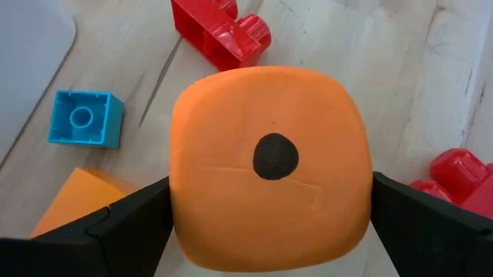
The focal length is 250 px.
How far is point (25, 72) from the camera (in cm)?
14.7
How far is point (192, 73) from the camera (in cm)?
17.4
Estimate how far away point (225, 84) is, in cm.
9.0
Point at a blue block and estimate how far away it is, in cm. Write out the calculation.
Location: (88, 111)
Opposite edges: (84, 145), (88, 92)
Span in pixels = √((88 − 84)² + (145 − 92)²) = 53 px
Physical span ≈ 3.2 cm
Distance from the camera = focal length × physical span / span in pixels = 250 × 3.2 / 53 = 15.1 cm
